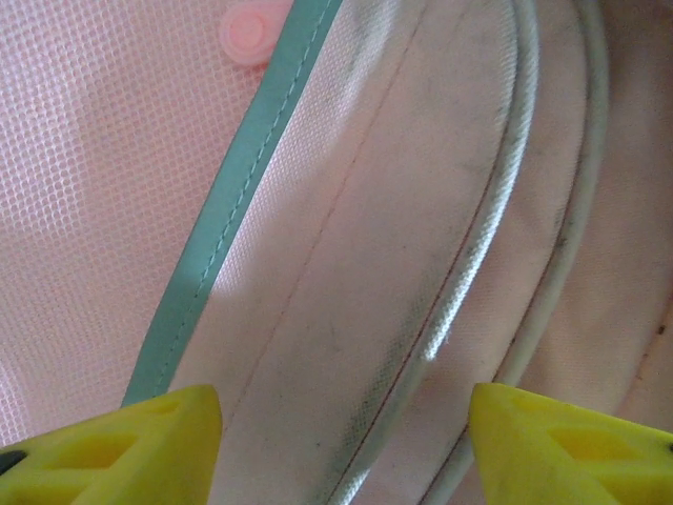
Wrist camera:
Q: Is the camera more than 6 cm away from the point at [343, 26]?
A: Yes.
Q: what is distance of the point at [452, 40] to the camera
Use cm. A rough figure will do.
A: About 10 cm.
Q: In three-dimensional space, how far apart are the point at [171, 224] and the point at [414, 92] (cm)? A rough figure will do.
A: About 7 cm.
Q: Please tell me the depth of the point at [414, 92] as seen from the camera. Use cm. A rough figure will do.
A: About 10 cm.
